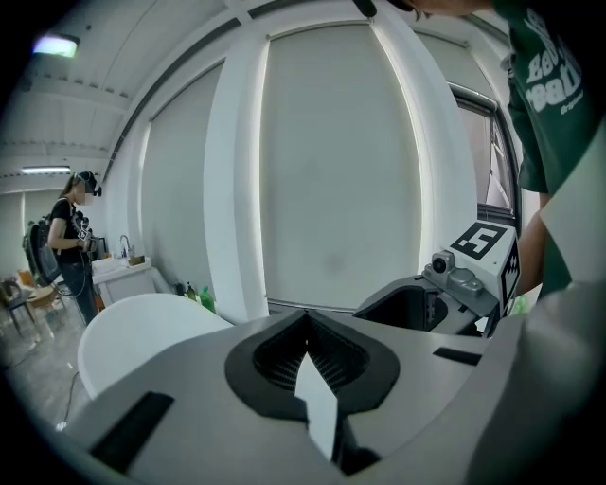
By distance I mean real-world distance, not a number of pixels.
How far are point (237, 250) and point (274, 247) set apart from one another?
0.191 metres

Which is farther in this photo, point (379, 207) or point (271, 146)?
point (271, 146)

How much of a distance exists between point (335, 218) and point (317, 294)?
0.379 meters

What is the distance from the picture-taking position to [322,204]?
0.623 metres

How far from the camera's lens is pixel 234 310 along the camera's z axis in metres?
0.637

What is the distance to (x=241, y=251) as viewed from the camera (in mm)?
595

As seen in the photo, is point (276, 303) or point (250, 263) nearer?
point (250, 263)

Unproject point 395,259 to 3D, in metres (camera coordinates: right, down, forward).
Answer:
(0.412, 0.074, 0.575)

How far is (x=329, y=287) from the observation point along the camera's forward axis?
66.7 centimetres

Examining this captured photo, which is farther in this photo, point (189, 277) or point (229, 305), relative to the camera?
point (189, 277)

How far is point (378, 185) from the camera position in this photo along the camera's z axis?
551 millimetres

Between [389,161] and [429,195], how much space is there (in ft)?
0.751

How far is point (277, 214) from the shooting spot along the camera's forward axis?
2.242 ft

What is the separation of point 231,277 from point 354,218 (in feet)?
2.018

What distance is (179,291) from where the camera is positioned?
966mm

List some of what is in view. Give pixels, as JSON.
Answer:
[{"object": "person", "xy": [74, 241]}]

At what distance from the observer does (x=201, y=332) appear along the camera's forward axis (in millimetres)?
624

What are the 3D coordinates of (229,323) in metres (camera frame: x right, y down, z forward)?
(-0.365, 0.400, 0.603)
